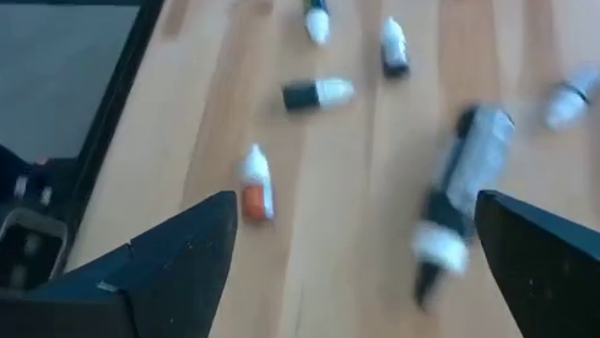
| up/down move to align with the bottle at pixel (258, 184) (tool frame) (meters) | 0.055 down |
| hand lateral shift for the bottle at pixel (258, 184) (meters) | 0.055 left |
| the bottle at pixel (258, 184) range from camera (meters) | 0.250 |
